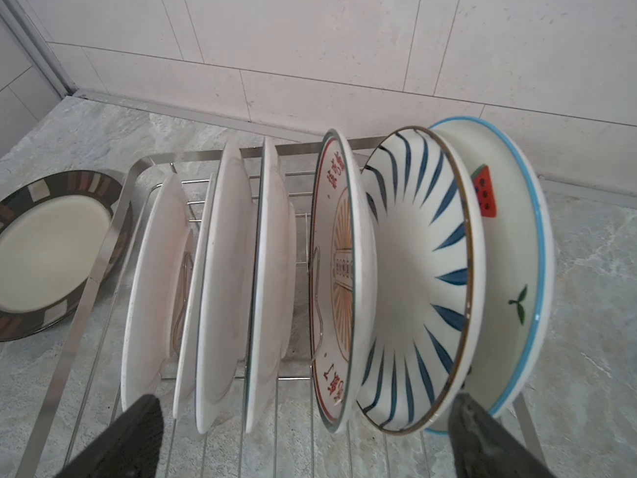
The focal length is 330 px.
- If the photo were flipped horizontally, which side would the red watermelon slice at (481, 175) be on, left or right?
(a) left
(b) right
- (a)
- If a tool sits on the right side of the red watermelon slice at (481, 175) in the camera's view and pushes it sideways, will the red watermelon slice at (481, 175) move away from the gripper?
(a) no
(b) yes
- (a)
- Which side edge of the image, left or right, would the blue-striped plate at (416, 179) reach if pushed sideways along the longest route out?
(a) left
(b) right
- (a)
